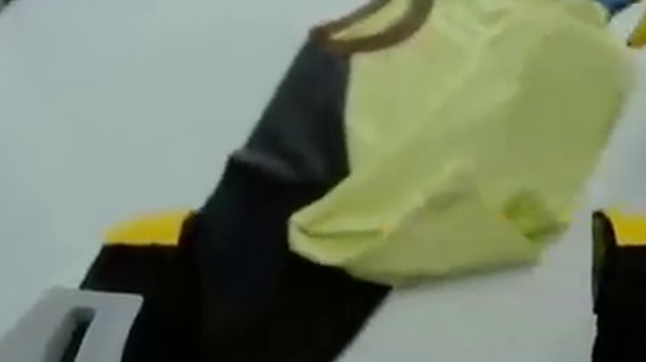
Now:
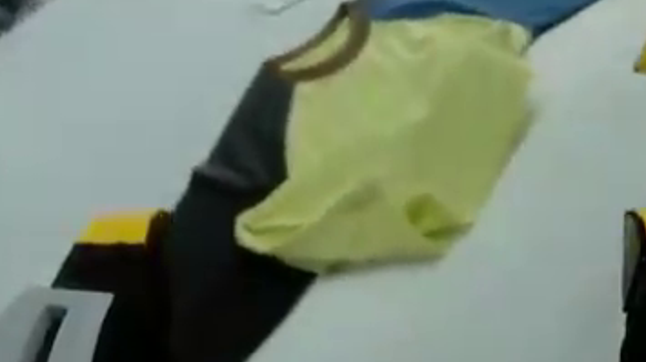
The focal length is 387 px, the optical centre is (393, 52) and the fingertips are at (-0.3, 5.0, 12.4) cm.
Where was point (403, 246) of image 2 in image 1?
[494, 253]
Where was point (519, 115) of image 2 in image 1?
[613, 98]
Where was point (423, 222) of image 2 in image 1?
[519, 222]
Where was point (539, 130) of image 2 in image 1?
[632, 116]
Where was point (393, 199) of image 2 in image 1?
[488, 196]
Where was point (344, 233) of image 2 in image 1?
[426, 241]
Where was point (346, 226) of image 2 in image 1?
[428, 232]
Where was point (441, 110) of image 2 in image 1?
[530, 89]
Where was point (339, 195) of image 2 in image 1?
[417, 193]
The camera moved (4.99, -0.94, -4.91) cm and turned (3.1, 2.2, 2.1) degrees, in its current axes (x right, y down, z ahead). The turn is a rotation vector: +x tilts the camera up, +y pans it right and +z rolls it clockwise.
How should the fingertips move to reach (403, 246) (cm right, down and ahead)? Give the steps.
Match in image 1: (494, 253)
Lens distortion: too large to triangulate
Estimated depth ≈ 23.8 cm
Right of the camera ≈ 0.6 cm
Down from the camera ≈ 13.1 cm
Offset = (right, down, depth) - fingertips = (0.6, 13.1, 23.8) - (-0.3, 5.0, 12.4) = (0.9, 8.1, 11.4) cm
If I closed now, would that point be between the fingertips? no
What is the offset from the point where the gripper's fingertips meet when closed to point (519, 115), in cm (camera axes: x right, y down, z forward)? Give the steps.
Match in image 1: (613, 98)
Lens distortion: too large to triangulate
Estimated depth ≈ 30.4 cm
Right of the camera ≈ 10.3 cm
Down from the camera ≈ 5.1 cm
Offset = (right, down, depth) - fingertips = (10.3, 5.1, 30.4) - (-0.3, 5.0, 12.4) = (10.6, 0.1, 18.0) cm
If I closed now, would that point be between the fingertips? no
